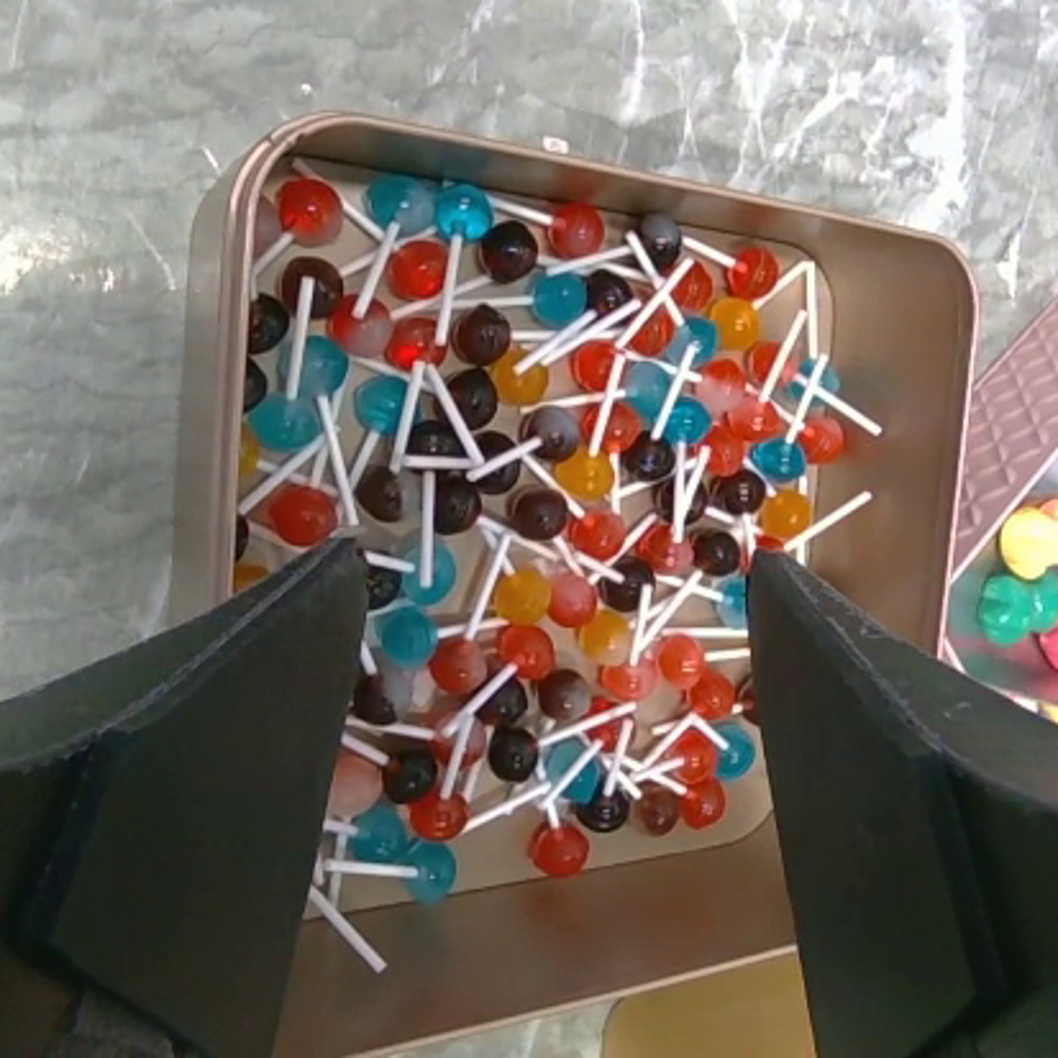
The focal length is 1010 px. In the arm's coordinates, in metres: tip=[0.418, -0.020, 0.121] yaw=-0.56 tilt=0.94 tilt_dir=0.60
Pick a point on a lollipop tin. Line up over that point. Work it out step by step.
Lollipop tin: pixel (577, 956)
Spot straight below the gripper: (372, 503)
Offset right in the picture ≈ 0.043 m
Offset up in the picture ≈ -0.109 m
Picture right, in the arm's axes = (cos(yaw), sin(yaw)) = (cos(-0.56), sin(-0.56)) = (0.847, -0.531)
Picture up, in the arm's axes = (-sin(yaw), cos(yaw)) = (0.531, 0.847)
Move = offset right × picture right + offset up × picture up = 0.043 × (0.847, -0.531) + (-0.109) × (0.531, 0.847) = (-0.021, -0.115) m
Target = tip + move = (0.418, -0.020) + (-0.021, -0.115) = (0.397, -0.135) m
Length of the move = √((-0.021)² + (-0.115)²) = 0.117 m
Lined up before moving (within 0.02 m)? 0.117 ≥ 0.02, so no
